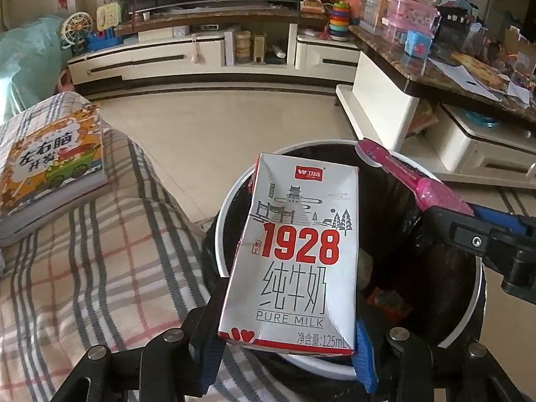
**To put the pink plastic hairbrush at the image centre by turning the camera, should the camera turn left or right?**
right

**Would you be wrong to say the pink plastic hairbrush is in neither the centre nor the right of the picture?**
yes

